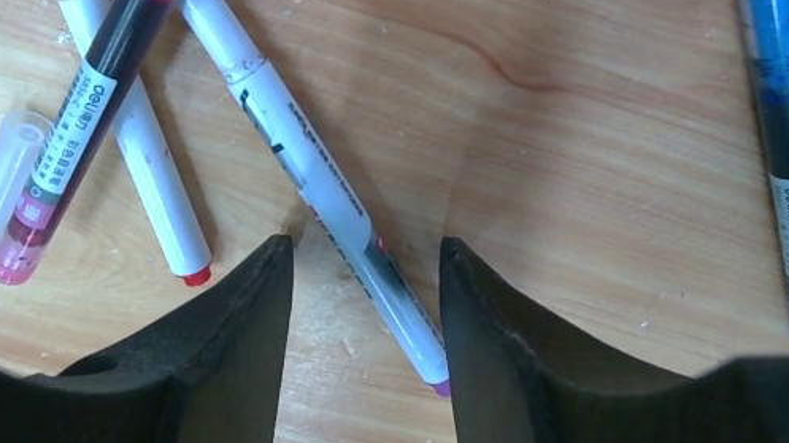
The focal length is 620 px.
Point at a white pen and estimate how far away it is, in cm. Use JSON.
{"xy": [256, 84], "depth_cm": 12.2}
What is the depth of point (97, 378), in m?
0.07
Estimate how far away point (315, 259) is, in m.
0.15
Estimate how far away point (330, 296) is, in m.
0.16
